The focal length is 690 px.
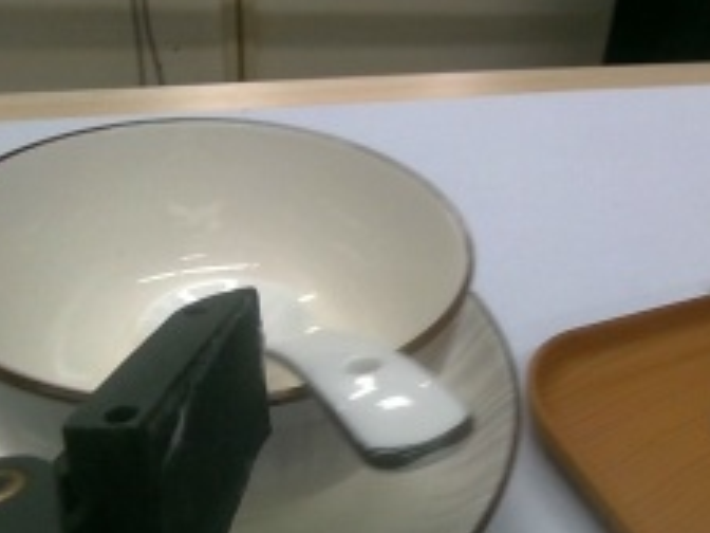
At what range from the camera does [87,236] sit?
184 millimetres

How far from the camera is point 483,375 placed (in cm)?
18.9

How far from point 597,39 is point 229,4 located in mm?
987

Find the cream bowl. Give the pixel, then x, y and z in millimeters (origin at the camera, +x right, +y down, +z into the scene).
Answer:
(137, 242), at (-58, -6, 193)

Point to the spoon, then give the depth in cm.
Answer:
[369, 388], 10.1 cm

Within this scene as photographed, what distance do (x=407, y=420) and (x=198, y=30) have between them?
141.4cm

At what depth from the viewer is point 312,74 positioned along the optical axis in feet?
5.077

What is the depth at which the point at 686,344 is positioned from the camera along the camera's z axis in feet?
0.783

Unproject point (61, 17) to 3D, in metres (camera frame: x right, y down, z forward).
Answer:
(-0.510, -0.437, 1.282)

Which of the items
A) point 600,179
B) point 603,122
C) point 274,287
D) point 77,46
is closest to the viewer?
point 274,287

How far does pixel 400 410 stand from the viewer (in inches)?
3.77

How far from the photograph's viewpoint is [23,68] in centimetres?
130.3

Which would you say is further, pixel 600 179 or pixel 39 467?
pixel 600 179

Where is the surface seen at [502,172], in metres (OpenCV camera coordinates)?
(0.077, -0.049, 0.355)

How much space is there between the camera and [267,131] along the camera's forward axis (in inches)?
7.99

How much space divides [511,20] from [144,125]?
1638 mm

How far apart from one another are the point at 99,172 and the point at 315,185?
5.6cm

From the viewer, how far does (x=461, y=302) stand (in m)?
0.144

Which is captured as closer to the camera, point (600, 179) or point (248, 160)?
point (248, 160)
